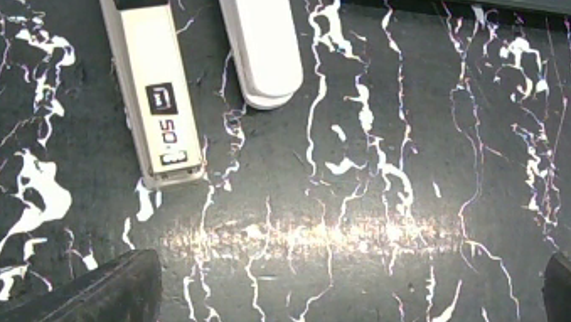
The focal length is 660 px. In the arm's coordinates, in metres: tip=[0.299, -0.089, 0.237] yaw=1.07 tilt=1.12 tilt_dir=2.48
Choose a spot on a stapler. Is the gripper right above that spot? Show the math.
Stapler: at (149, 58)
Spot straight below the gripper: (224, 309)
Error right in the image ≈ -0.048 m
Error up in the image ≈ 0.117 m
Image right, in the arm's axes = (cos(yaw), sin(yaw)) = (cos(1.07), sin(1.07)) = (0.480, 0.877)
Image up, in the arm's axes = (-sin(yaw), cos(yaw)) = (-0.877, 0.480)
Move = error right × image right + error up × image up = -0.048 × (0.480, 0.877) + 0.117 × (-0.877, 0.480) = (-0.126, 0.014) m
Target = tip + move = (0.299, -0.089) + (-0.126, 0.014) = (0.173, -0.075) m
Distance to move = √((-0.126)² + 0.014²) = 0.127 m
Lined up (within 0.02 m)? 0.127 ≥ 0.02, so no
